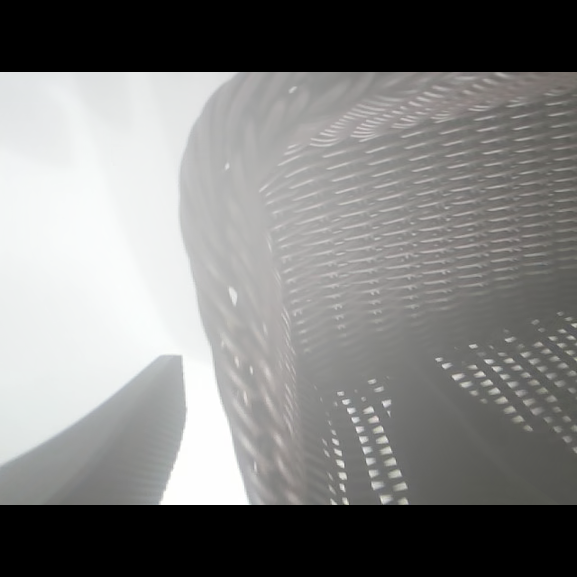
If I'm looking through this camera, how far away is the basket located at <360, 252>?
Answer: approx. 23.1 centimetres
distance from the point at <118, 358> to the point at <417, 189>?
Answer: approx. 16.7 centimetres
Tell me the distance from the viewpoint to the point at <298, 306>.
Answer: approx. 22.9 centimetres
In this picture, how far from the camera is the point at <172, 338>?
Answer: approx. 23.1 centimetres
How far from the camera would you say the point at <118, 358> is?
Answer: approx. 22.5 centimetres
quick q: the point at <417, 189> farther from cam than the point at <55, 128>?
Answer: yes
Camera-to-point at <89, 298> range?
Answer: approx. 21.5 centimetres
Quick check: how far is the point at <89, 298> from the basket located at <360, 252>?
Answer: approx. 13.0 centimetres
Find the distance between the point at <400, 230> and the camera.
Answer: approx. 23.3 centimetres
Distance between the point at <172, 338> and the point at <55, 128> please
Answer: approx. 10.6 centimetres
